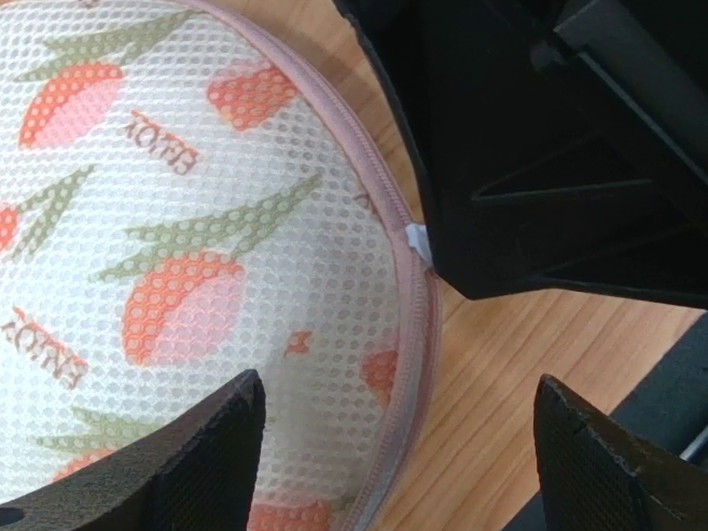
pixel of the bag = (74, 251)
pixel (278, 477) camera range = 15 centimetres
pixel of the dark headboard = not visible
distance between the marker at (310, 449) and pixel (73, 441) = not in this picture
